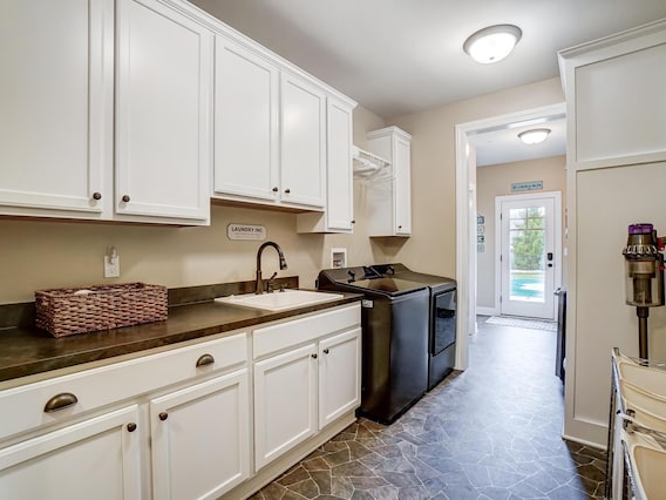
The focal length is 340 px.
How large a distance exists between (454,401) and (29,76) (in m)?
3.11

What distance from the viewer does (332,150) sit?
8.31 ft

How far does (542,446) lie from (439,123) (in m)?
2.83

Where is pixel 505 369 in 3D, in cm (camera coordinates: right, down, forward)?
(171, 118, 344)

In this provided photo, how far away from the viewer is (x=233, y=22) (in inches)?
85.3

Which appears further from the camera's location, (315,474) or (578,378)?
(578,378)

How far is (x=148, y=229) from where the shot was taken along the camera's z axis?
1.81m

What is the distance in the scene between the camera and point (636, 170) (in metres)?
2.00

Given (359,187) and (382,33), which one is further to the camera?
(359,187)

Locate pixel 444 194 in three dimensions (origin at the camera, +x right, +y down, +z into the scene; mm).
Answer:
(1118, -558, 3474)

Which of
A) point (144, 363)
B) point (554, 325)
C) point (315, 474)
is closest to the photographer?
point (144, 363)

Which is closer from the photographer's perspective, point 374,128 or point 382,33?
point 382,33

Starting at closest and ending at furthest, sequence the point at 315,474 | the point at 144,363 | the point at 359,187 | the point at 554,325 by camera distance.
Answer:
the point at 144,363, the point at 315,474, the point at 359,187, the point at 554,325

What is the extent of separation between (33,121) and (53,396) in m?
0.92

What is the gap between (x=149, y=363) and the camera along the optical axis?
1.22 m

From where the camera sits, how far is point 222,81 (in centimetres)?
180

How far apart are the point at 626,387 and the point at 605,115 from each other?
1.70 meters

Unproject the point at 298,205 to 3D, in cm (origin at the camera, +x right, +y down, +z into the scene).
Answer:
(-23, -29, 228)

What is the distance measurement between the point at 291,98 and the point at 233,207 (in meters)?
0.79

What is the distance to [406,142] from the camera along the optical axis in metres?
3.58

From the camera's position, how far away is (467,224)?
3.46 metres

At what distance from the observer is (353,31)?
2.24 m

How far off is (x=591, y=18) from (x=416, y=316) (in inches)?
87.2
